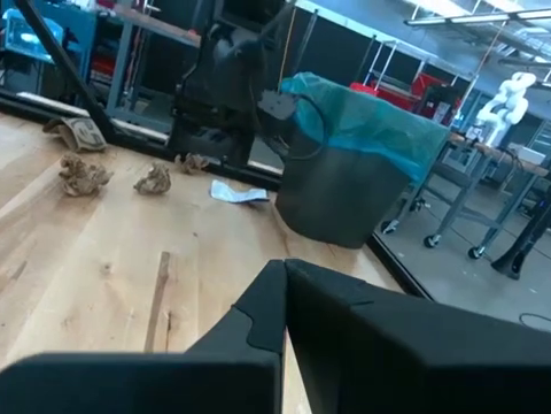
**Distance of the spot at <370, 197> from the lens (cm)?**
58.3 cm

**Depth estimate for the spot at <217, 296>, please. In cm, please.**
38.9 cm

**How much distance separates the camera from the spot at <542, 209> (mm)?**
3528 mm

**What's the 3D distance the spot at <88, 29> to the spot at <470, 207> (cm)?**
362.6 cm

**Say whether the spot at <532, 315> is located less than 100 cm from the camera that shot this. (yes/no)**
no

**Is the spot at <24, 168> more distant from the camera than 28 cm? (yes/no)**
yes

